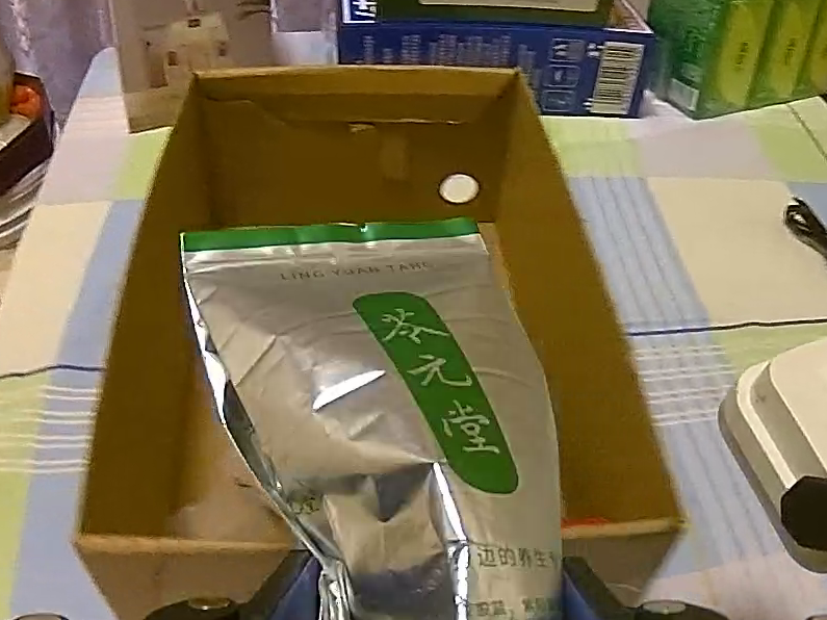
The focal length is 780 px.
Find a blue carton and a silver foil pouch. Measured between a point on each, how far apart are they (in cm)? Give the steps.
Blue carton: at (578, 69), depth ≈ 64.3 cm
Silver foil pouch: at (370, 360), depth ≈ 15.3 cm
Gap in the image plane ≈ 30.5 cm
Depth gap = 64.3 - 15.3 = 49.0 cm
Straight-line distance = √(gap in the image plane² + depth gap²) = √(30.5² + 49.0²) = 57.7 cm
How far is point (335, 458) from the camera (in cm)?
14.3
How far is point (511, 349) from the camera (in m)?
0.17
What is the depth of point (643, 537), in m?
0.26
